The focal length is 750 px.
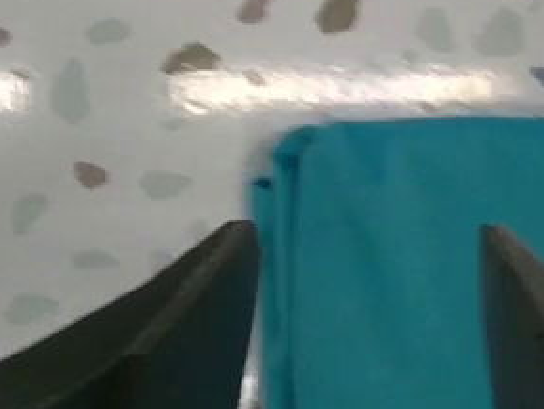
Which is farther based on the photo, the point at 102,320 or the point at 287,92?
the point at 287,92

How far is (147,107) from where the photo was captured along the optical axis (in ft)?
0.88

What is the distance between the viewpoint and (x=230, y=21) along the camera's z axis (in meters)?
0.27

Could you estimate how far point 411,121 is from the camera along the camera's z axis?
279 millimetres

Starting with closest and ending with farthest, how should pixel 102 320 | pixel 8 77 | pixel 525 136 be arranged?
pixel 102 320, pixel 8 77, pixel 525 136

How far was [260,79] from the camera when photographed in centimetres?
27.3

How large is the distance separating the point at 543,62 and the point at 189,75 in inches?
5.53

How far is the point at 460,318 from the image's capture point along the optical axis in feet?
0.92

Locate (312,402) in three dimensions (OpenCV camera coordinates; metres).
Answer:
(0.015, 0.070, 0.277)

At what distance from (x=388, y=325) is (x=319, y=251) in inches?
1.50

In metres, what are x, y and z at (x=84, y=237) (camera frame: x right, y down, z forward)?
(-0.062, 0.010, 0.270)

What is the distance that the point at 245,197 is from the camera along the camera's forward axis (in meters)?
0.28

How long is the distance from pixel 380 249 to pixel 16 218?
12.5 cm

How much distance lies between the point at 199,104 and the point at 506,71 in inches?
4.76

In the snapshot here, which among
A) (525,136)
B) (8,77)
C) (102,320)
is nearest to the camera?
(102,320)

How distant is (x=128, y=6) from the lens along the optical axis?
265mm

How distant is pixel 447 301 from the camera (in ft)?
0.92

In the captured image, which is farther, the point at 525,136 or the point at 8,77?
the point at 525,136

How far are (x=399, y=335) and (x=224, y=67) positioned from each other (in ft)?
0.38

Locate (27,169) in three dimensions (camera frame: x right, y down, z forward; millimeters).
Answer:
(-80, -13, 266)

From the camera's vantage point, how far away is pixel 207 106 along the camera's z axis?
27.1 centimetres

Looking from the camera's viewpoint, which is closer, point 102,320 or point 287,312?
point 102,320

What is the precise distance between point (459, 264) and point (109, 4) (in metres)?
0.16
